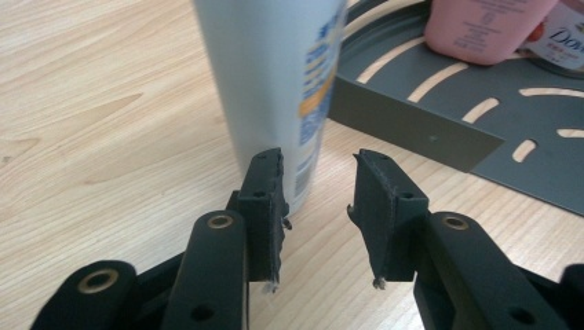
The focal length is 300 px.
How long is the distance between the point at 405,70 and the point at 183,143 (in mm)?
179

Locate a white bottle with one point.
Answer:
(276, 88)

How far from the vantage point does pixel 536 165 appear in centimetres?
20.0

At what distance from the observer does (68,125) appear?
0.677 feet

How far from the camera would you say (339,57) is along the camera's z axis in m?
0.242

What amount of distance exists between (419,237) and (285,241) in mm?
104

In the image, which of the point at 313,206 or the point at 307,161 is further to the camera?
the point at 313,206

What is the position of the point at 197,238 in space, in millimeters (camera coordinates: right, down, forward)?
(-21, 16, 66)

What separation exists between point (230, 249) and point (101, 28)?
0.920 feet

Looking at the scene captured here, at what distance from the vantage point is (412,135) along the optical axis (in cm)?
19.1

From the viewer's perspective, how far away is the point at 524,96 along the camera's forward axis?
229 millimetres

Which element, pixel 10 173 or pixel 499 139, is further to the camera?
pixel 10 173

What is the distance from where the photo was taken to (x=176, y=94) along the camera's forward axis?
0.222 m

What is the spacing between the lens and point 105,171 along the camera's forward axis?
7.50 inches

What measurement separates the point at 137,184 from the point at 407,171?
0.173m

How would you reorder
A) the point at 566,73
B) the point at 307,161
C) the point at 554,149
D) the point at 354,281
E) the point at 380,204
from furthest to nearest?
the point at 566,73, the point at 554,149, the point at 354,281, the point at 307,161, the point at 380,204

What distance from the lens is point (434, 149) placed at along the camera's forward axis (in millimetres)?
192

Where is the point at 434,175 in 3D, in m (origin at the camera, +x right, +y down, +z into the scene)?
(0.093, 0.007, 0.196)
